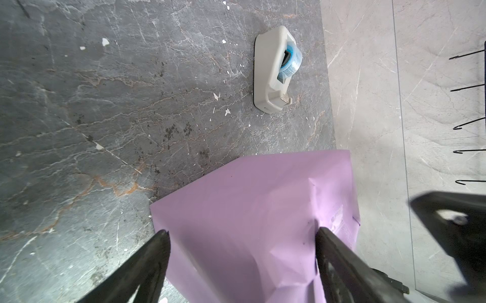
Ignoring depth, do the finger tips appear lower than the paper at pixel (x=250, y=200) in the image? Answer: yes
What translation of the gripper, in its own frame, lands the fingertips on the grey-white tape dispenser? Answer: right by 2.2 inches, up by 2.5 inches, forward by 8.4 inches
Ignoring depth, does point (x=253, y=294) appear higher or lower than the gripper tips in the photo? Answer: lower
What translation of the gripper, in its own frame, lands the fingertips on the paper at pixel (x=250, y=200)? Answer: right by 0.2 inches, up by 0.6 inches, forward by 0.5 inches
